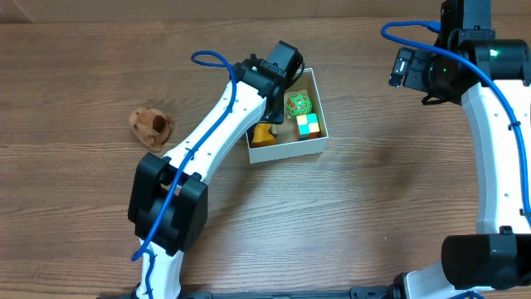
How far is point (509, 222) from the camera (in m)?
0.409
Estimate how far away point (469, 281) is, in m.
0.456
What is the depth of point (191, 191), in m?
0.460
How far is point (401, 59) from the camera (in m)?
0.659
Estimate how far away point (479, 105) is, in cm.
45.5
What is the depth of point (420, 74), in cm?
64.0
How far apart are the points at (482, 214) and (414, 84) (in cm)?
27.0
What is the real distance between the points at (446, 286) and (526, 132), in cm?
24.0
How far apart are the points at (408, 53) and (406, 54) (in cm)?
0.3
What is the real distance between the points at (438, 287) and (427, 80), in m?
0.322
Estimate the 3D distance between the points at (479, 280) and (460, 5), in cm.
36.1
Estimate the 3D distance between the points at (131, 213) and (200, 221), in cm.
9.3
